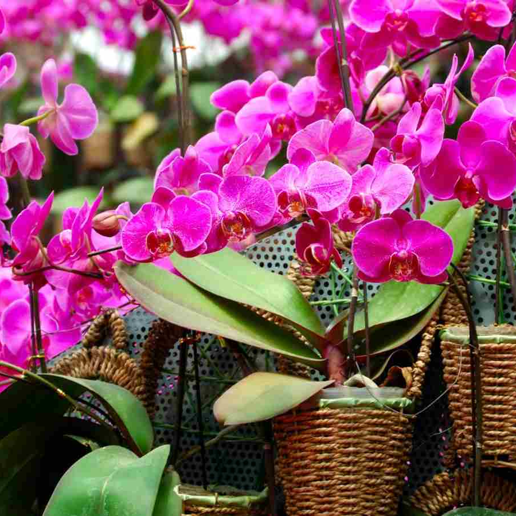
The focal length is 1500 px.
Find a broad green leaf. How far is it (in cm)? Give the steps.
Position in the image: (208, 311)
Endpoints: (114, 269), (324, 361)
Size in the image = √((324 − 114)² + (361 − 269)²) = 229 px
Physical size ≈ 20.6 cm
Depth = focal length × physical size / size in the image = 1500 × 20.6 / 229 = 134.9 cm
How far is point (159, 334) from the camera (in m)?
1.523
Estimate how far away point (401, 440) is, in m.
1.345
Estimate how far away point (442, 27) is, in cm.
138.2
